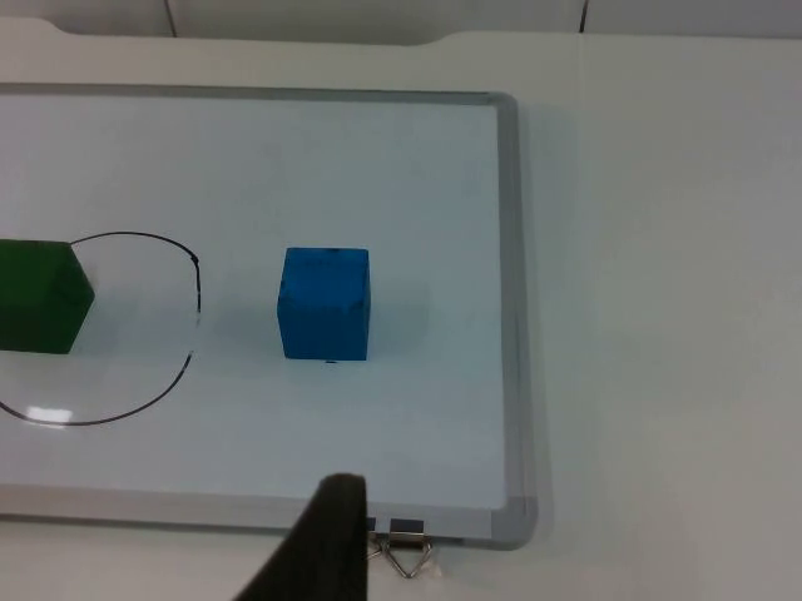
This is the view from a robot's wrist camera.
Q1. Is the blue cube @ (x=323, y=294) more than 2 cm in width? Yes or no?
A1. Yes.

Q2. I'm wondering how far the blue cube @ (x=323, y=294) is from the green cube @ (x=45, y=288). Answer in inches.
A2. 6.5 in.

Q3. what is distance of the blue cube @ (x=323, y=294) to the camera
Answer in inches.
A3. 16.9 in.

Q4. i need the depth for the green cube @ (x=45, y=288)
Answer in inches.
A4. 17.7 in.

